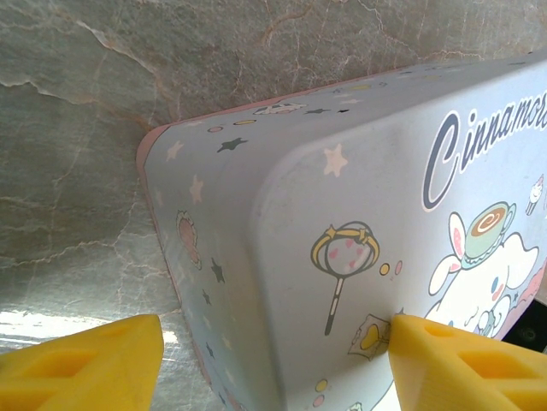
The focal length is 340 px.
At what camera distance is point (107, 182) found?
0.11 metres

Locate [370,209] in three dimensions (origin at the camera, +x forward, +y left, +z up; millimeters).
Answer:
(72, -22, -1)

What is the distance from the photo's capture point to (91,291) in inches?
4.48

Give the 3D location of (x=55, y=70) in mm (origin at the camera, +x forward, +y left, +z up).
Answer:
(93, 59, 38)

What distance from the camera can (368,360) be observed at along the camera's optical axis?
0.09 m

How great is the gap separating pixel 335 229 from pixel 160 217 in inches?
2.49

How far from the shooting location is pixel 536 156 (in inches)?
4.70

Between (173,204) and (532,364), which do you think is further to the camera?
(173,204)

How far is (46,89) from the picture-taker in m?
0.09

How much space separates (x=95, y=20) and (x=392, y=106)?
8.6cm

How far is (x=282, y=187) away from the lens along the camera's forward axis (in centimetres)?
5.7

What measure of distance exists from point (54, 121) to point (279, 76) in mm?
83

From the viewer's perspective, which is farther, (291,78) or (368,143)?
(291,78)

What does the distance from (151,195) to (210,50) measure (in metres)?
0.06

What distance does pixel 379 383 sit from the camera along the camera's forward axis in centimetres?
9.6

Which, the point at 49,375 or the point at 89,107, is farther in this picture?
the point at 89,107

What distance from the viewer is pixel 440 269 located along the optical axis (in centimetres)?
9.9
